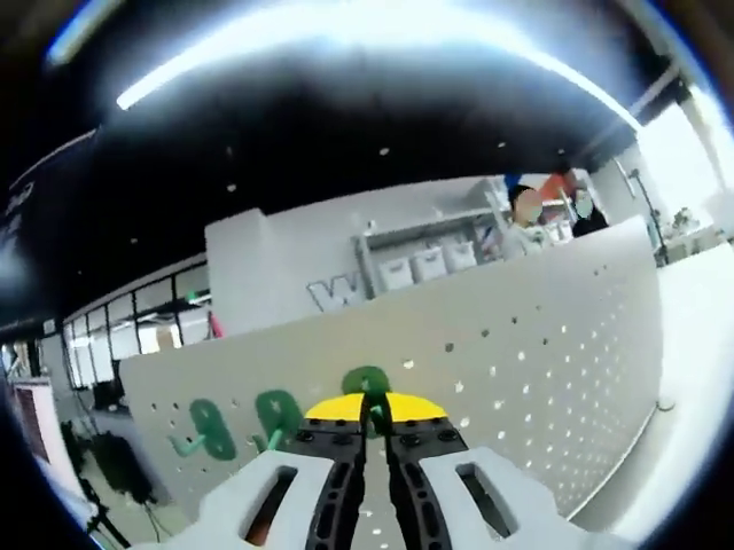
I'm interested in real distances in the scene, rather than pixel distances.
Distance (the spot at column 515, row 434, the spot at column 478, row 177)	359 centimetres.
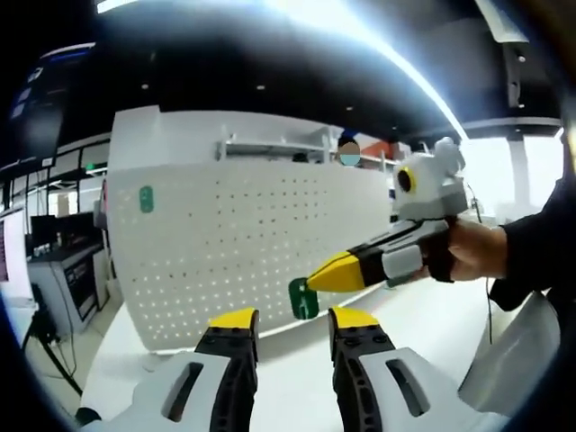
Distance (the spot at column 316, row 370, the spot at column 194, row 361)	31 centimetres.
